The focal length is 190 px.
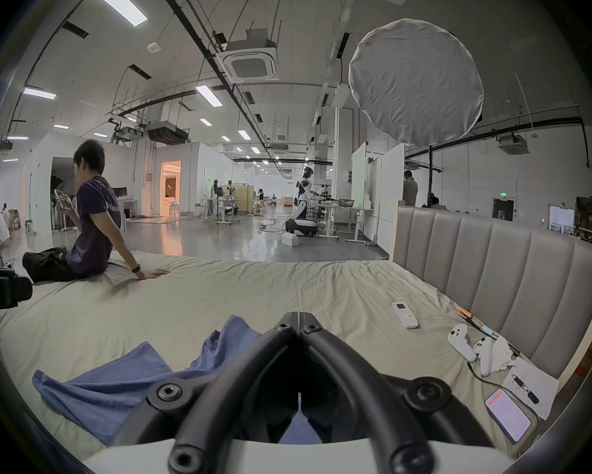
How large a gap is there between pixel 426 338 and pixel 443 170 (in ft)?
27.643

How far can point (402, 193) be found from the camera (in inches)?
93.06

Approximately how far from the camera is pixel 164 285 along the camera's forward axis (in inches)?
25.12

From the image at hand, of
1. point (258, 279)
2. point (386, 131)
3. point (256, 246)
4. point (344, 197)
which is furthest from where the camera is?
point (344, 197)

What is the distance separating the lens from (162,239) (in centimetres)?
341.6

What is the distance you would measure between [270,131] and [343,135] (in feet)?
10.418

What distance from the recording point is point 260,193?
6.642 meters

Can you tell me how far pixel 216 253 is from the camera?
2791 mm

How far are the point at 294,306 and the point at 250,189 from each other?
655.1 cm

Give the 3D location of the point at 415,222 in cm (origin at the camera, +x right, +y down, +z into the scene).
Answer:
(61.4, -7.4, 84.0)

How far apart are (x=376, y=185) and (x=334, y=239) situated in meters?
1.465

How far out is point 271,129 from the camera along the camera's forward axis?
692.7cm

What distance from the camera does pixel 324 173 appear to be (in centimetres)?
678.5

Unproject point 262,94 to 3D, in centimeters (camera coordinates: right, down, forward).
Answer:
(-124.5, -516.2, 548.9)

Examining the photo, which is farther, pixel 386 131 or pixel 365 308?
pixel 386 131

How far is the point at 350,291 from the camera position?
70.9 cm

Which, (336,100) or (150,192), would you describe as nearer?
(336,100)

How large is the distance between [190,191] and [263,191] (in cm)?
276.8

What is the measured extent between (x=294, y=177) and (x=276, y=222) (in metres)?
2.221

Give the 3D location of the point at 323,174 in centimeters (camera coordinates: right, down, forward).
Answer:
(102.0, -236.8, 680.0)

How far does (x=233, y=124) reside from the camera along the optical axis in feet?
21.010

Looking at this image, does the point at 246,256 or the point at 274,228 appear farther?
the point at 274,228

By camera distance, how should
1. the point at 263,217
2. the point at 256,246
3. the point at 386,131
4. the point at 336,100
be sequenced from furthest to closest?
1. the point at 263,217
2. the point at 336,100
3. the point at 256,246
4. the point at 386,131
